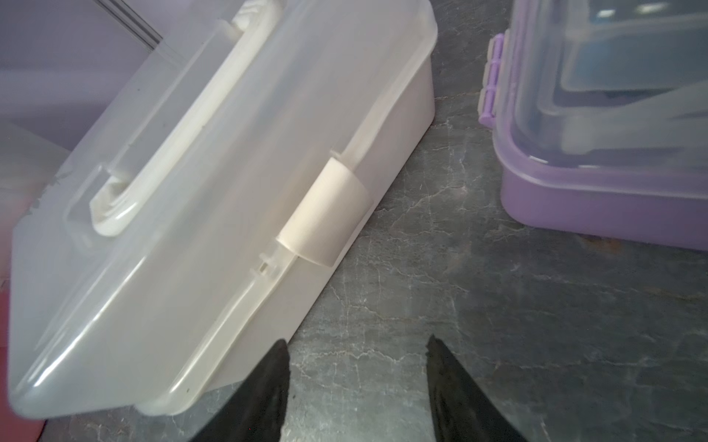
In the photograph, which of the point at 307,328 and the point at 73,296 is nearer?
the point at 73,296

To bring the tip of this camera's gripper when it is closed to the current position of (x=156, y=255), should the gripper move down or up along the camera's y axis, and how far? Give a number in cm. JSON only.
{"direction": "up", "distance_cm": 3.7}

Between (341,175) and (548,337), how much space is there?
0.138 metres

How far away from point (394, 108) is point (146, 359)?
0.550 ft

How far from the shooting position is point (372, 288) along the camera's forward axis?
0.597 feet

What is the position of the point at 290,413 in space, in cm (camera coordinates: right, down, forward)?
(-4.5, 13.0, 17.5)

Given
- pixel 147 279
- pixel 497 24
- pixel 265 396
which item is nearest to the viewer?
pixel 265 396

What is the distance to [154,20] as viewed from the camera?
60.7 cm

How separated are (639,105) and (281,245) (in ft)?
0.497

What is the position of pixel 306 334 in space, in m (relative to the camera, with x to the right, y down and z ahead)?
(-0.037, 0.085, 0.191)

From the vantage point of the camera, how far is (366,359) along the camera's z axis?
167 mm

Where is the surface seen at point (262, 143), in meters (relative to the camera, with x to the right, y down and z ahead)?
(-0.039, -0.029, 0.106)

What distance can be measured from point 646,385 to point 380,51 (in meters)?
0.197

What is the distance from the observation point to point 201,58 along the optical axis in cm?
14.1

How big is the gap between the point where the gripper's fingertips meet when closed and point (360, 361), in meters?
0.084

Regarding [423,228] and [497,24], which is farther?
[497,24]

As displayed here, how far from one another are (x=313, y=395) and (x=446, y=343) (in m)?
0.098

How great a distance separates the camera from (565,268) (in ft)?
0.463

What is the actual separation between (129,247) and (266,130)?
67 mm

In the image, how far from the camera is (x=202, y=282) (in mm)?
110

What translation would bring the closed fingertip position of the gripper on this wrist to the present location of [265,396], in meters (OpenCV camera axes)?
(-0.028, 0.000, -0.020)

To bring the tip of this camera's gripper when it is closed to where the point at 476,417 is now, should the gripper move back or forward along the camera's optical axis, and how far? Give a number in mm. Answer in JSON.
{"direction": "back", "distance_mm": 33}

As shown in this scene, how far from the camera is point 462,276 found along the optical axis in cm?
16.1

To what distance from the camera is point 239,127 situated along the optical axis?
0.323 ft

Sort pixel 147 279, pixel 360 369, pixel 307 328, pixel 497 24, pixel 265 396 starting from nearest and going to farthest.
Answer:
pixel 265 396
pixel 147 279
pixel 360 369
pixel 307 328
pixel 497 24

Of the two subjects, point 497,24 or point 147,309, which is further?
point 497,24

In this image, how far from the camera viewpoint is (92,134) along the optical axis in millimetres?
159
